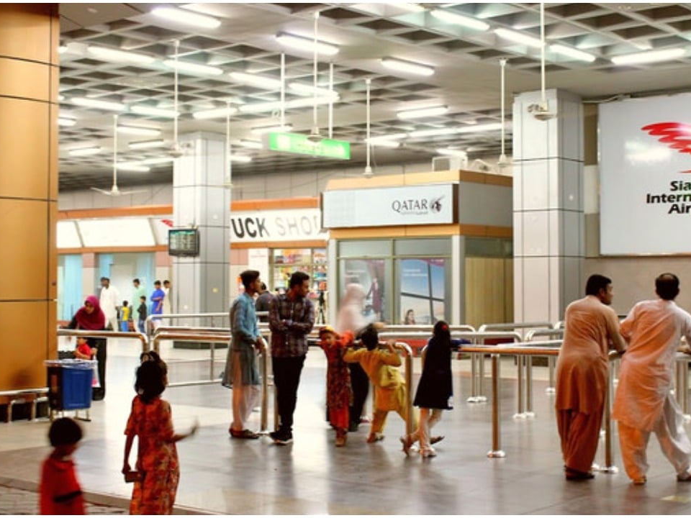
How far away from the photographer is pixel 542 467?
901cm

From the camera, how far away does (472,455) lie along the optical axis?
973 centimetres

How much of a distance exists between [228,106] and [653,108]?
28.6 ft

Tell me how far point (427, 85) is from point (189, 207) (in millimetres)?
8431

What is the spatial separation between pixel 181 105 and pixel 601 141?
872 cm

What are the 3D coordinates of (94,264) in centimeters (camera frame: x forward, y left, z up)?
(3869, 861, -19)

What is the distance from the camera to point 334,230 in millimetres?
24835

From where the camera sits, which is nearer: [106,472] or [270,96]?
[106,472]

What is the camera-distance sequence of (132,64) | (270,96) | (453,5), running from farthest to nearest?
(270,96) → (132,64) → (453,5)

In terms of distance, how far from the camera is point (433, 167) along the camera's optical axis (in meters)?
23.4

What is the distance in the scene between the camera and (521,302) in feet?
69.7

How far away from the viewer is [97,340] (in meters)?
15.4

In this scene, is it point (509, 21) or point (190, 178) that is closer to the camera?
point (509, 21)

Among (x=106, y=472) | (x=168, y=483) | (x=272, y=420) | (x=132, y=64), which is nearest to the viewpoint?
(x=168, y=483)

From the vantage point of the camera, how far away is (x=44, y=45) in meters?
12.3

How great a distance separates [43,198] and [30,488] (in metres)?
4.60

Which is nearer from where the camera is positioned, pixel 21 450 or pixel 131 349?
pixel 21 450

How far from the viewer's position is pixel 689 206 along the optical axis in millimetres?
19789

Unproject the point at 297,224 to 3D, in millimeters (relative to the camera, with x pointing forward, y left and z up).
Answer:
(32440, 1385, 991)

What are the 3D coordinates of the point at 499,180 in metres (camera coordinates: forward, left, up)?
(23.90, -3.32, 1.68)

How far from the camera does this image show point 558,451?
9887mm

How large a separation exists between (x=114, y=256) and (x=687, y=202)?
23.2m

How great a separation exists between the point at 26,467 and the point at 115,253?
29.5 m
